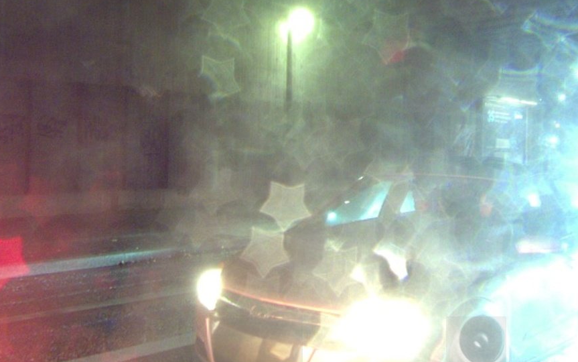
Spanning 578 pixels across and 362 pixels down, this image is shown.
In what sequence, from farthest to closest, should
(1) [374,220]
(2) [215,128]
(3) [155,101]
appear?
(2) [215,128], (3) [155,101], (1) [374,220]

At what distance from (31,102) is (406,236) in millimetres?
8273

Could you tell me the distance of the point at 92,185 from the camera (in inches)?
493

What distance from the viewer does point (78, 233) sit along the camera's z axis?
990 centimetres

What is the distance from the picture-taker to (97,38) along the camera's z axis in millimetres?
12450

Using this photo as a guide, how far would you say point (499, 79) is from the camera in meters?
25.4

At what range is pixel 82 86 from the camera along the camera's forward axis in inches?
480

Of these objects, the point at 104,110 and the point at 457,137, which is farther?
the point at 457,137

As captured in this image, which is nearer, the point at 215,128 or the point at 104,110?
the point at 104,110

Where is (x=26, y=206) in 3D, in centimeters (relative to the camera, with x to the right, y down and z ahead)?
(-470, 44, 1149)

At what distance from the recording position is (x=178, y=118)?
46.2ft

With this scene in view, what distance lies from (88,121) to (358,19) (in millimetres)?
10271

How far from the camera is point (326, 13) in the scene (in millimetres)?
19158

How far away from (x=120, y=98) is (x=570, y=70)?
206 feet

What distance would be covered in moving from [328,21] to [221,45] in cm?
403

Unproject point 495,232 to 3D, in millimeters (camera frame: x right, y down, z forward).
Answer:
(1203, 290, 4106)

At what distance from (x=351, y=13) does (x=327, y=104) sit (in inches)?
117

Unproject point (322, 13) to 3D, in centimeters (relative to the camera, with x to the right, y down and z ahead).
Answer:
(94, -465, 1932)

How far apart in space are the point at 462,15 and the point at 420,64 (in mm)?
2210

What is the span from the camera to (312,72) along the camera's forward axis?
1741 centimetres

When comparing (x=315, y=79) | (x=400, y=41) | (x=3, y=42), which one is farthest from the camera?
(x=400, y=41)

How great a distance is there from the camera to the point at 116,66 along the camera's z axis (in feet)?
42.2

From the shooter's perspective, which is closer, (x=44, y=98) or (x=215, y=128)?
(x=44, y=98)
